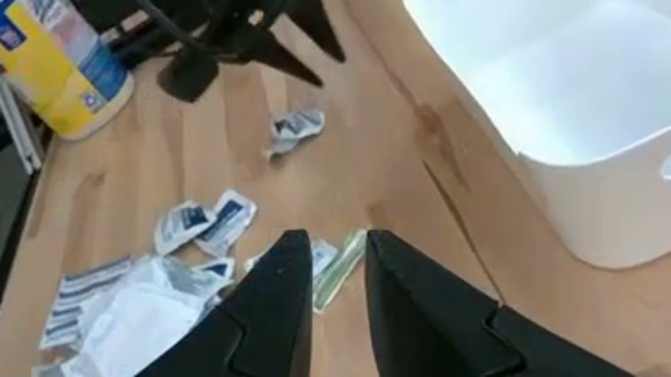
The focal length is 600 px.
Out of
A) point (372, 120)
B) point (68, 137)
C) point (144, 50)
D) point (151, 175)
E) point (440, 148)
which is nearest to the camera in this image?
point (440, 148)

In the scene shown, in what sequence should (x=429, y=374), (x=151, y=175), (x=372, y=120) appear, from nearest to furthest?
(x=429, y=374) → (x=372, y=120) → (x=151, y=175)

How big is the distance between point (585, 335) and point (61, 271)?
39.4cm

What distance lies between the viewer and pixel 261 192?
1.399 ft

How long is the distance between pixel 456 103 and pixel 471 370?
13.66 inches

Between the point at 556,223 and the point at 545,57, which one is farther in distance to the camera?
the point at 545,57

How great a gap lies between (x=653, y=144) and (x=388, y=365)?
0.528ft

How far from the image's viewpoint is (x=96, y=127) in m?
0.627

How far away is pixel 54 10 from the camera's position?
22.18 inches

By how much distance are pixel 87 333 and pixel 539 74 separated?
0.301m

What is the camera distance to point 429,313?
0.074m

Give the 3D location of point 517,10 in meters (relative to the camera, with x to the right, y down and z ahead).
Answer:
(0.114, -0.112, 0.378)

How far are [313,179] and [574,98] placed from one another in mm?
169

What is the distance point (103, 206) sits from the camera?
0.516 m

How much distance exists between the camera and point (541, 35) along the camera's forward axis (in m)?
0.389

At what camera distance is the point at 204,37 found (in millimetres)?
374

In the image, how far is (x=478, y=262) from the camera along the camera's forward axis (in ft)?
1.007

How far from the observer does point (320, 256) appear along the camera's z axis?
0.357 metres

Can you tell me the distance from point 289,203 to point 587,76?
0.199 m

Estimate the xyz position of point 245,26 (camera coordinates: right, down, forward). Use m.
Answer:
(-0.059, -0.106, 0.385)

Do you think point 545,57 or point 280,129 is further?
point 280,129

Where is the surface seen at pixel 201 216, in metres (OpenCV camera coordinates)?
(-0.098, 0.020, 0.432)
